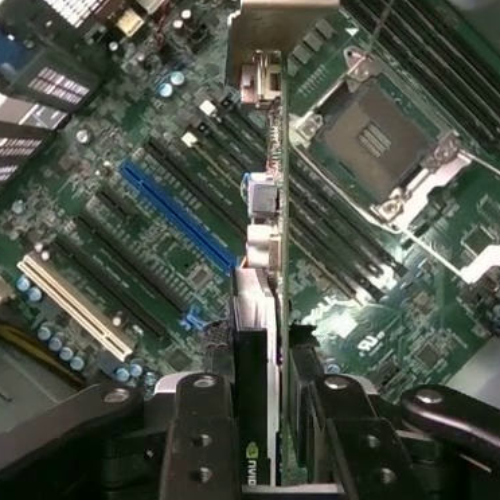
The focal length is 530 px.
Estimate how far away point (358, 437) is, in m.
0.085
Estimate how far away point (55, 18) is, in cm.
24.8
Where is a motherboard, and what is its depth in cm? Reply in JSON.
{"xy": [434, 207], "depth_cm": 32.7}
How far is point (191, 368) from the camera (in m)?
0.328
